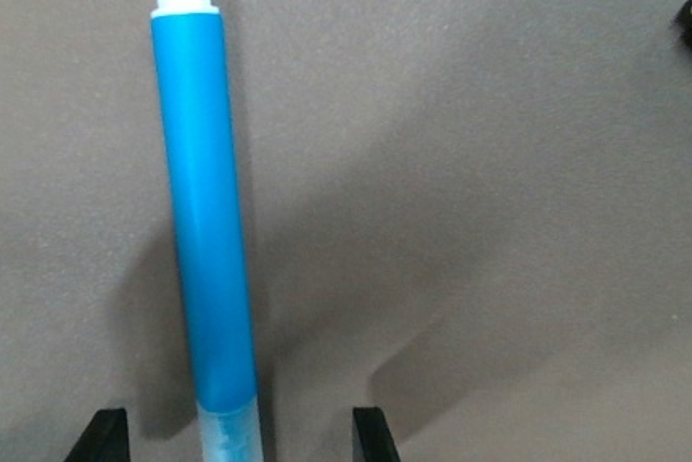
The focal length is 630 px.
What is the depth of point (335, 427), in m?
0.161
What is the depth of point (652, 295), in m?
0.149
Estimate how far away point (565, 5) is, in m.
0.137
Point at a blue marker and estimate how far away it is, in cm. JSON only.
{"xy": [185, 20], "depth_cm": 12.7}
